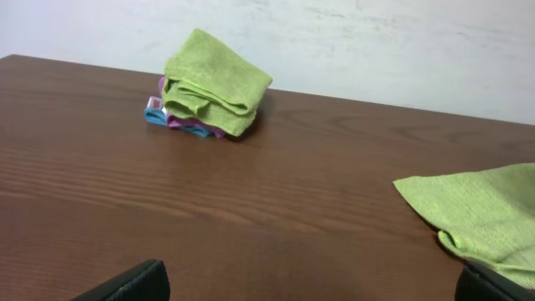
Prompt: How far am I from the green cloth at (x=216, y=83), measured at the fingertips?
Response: 36.5 cm

